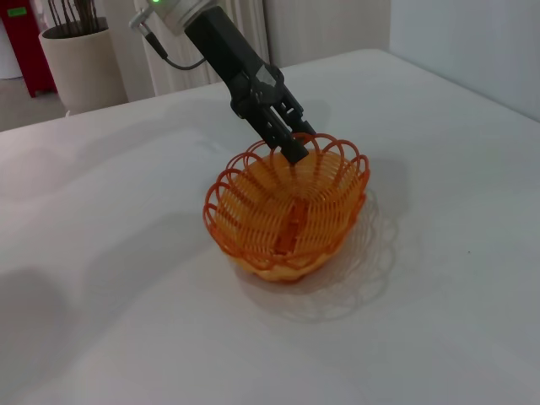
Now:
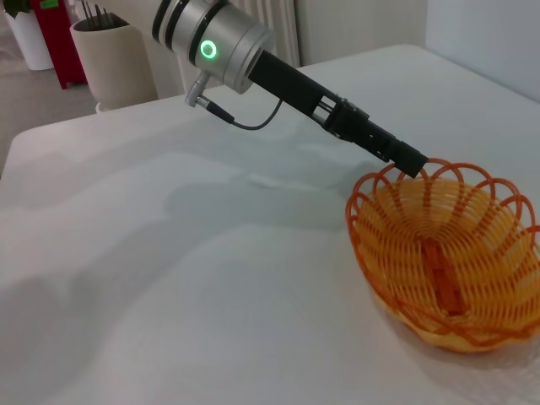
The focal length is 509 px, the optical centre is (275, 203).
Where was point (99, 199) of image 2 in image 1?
[68, 197]
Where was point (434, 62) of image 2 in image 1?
[396, 64]
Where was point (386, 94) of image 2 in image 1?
[351, 94]
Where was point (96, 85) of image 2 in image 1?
[66, 92]
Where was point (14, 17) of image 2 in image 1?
out of view
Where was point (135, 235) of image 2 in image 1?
[105, 231]
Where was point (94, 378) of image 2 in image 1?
[65, 366]
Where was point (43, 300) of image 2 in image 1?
[13, 295]
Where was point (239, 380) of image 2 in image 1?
[207, 361]
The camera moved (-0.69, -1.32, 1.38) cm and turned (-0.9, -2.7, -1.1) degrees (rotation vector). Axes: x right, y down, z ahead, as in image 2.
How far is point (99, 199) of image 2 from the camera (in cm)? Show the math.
In image 1: (68, 197)
Lens distortion: small
With the camera's turn undone = (68, 197) rotated by (0.9, 2.7, 1.1) degrees = (96, 186)
Parallax in y = 186 - 199 = -13 px
Pixels from centre = 186 - 203 = -17 px
Depth = (focal length × move down - pixels from centre × move ahead) / parallax = (509 × (-1.32) - (-17) × 1.38) / (-13) = (-671.88 - (-23.46)) / (-13) = -648.42 / (-13) = 49.9 cm
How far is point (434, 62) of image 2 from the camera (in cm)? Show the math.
In image 1: (396, 64)
Lens distortion: small
With the camera's turn undone = (396, 64) rotated by (0.9, 2.7, 1.1) degrees = (425, 56)
Parallax in x = 425 - 434 = -9 px, too small to triangulate
Depth by eye ≈ 69.1 cm
